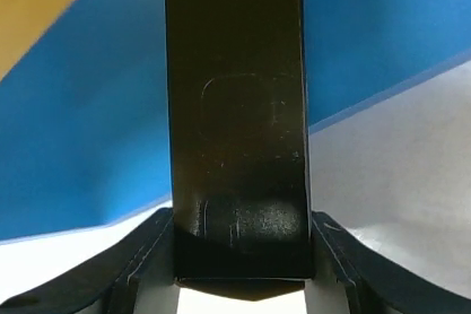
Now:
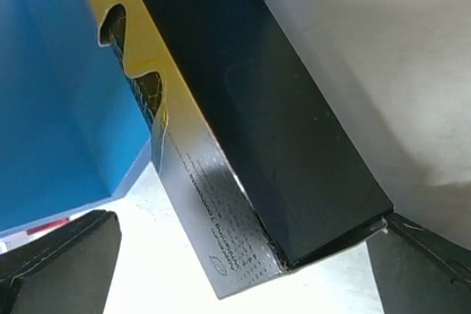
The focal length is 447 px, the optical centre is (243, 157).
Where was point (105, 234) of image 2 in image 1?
on the gripper
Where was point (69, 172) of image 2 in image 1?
[64, 184]
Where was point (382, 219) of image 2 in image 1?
on the gripper
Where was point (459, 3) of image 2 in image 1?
out of view
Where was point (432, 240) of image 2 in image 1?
on the gripper
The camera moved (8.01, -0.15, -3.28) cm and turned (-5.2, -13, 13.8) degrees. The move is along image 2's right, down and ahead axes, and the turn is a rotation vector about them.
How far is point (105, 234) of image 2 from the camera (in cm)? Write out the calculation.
Same point in image 1: it moves with the camera, so can't triangulate
Depth by eye: about 14.0 cm
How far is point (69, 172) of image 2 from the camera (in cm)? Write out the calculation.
Same point in image 1: (64, 184)
Lens distortion: small
Without the rotation = (64, 184) rotated by (5.2, 13, -13.8) degrees = (179, 171)
Parallax in x = 179 - 69 = 110 px
Pixels from centre = 179 - 243 = -64 px
Depth = (focal length * move right - pixels from centre * move ahead) / parallax = (447 * 8.01 - (-64) * (-3.28)) / 110 = (3580.47 - 209.92) / 110 = 3370.55 / 110 = 30.6 cm
